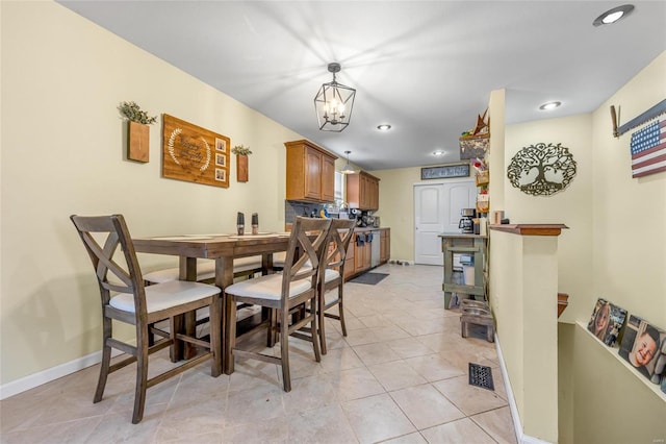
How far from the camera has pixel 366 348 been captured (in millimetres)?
2021

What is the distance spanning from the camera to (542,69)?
7.73 feet

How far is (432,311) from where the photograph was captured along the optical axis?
2.91m

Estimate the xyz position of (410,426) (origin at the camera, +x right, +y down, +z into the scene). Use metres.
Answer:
(0.37, 0.97, 1.23)

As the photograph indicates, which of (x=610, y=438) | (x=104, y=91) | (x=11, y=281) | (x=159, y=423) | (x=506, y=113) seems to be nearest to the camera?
(x=159, y=423)

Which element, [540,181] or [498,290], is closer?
[498,290]

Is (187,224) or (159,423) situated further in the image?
(187,224)

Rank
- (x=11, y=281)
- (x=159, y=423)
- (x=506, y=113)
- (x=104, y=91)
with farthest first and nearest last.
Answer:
(x=506, y=113), (x=104, y=91), (x=11, y=281), (x=159, y=423)

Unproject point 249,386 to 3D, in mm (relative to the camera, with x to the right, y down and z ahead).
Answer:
(-494, 966, 1528)

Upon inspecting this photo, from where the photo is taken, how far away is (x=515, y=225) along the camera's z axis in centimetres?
128

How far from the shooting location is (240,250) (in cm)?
154

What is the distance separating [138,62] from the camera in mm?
2084

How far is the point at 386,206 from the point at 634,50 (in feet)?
15.8

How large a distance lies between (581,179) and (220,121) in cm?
448

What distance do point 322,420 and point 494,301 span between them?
73.0 inches

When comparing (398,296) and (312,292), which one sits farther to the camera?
(398,296)

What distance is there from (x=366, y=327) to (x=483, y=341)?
98 centimetres

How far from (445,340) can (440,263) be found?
4178 mm

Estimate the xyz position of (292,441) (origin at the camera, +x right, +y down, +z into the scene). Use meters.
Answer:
(-0.18, 0.96, 1.14)

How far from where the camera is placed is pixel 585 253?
3.30m

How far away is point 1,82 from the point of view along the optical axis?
1451 mm

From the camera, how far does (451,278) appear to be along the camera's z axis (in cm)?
299

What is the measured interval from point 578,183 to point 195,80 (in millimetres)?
4680
